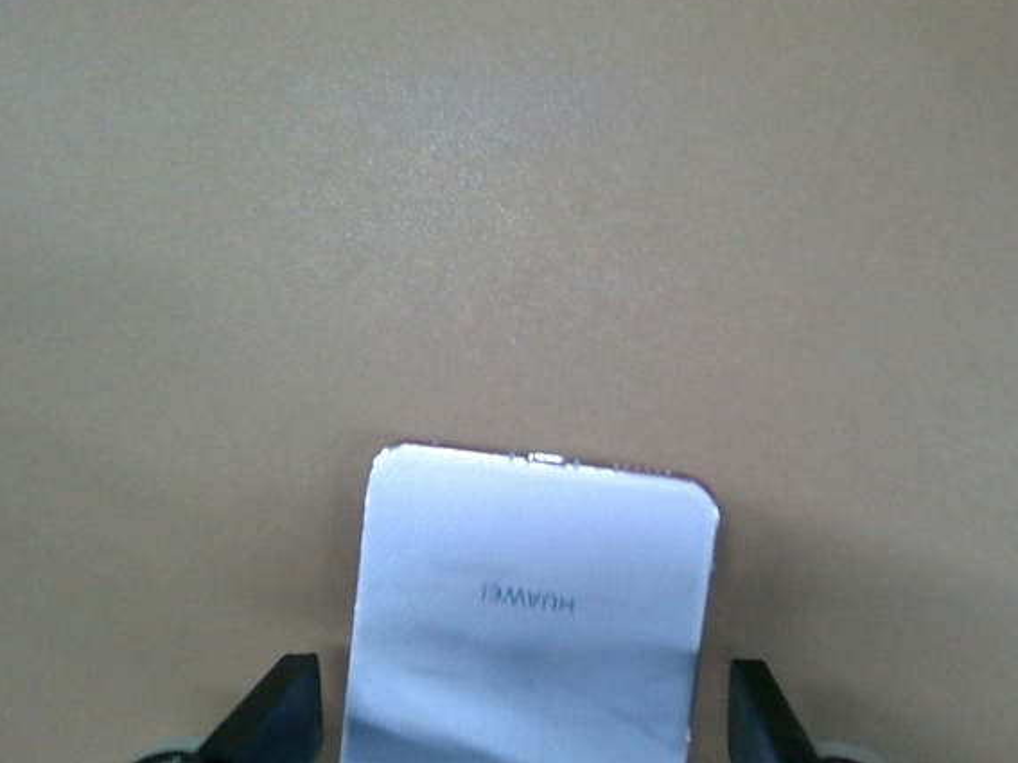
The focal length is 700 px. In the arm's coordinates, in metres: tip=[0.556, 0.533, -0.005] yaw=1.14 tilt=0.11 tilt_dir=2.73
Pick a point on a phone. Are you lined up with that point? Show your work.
Phone: at (528, 636)
Spot straight below the gripper: (531, 675)
Error right in the picture ≈ 0.000 m
Error up in the picture ≈ 0.017 m
Picture right, in the arm's axes = (cos(yaw), sin(yaw)) = (cos(1.14), sin(1.14)) = (0.418, 0.909)
Picture up, in the arm's axes = (-sin(yaw), cos(yaw)) = (-0.909, 0.418)
Move = error right × picture right + error up × picture up = 0.000 × (0.418, 0.909) + 0.017 × (-0.909, 0.418) = (-0.015, 0.007) m
Goal = tip + move = (0.556, 0.533) + (-0.015, 0.007) = (0.541, 0.540) m
Length of the move = √((-0.015)² + 0.007²) = 0.017 m
Lined up (within 0.02 m)? 0.017 < 0.02, so yes
